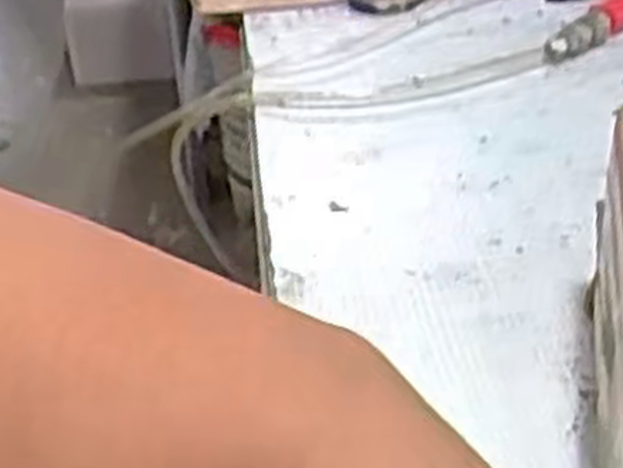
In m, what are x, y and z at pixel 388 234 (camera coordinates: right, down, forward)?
(0.048, 0.000, 0.699)

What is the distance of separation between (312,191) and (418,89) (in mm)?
158

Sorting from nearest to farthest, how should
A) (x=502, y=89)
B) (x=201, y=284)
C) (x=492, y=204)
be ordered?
(x=201, y=284) → (x=492, y=204) → (x=502, y=89)

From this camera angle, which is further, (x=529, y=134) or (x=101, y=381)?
(x=529, y=134)

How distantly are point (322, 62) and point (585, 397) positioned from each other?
386 millimetres

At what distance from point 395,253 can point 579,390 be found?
14.2 cm

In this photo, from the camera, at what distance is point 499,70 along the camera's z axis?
33.97 inches

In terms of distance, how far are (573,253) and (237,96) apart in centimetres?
30.8

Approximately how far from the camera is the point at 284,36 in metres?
0.934

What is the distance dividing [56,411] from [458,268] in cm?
48.4

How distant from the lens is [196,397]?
223mm

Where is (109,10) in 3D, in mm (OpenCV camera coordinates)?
(-474, -524, 2545)

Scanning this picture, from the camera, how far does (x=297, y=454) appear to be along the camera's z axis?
23.8 centimetres

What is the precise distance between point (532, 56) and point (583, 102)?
0.072 meters

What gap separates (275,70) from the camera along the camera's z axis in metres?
0.878

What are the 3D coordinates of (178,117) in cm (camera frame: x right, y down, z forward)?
(-10.9, -9.5, 89.8)

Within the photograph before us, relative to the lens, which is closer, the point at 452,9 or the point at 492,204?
the point at 492,204

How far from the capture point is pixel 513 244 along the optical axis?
27.01 inches

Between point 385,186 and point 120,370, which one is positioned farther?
point 385,186

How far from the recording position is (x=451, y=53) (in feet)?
2.929

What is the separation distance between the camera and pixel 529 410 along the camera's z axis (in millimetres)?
585

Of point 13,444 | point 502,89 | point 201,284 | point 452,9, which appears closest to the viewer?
point 13,444

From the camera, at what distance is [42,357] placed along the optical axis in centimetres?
20.2
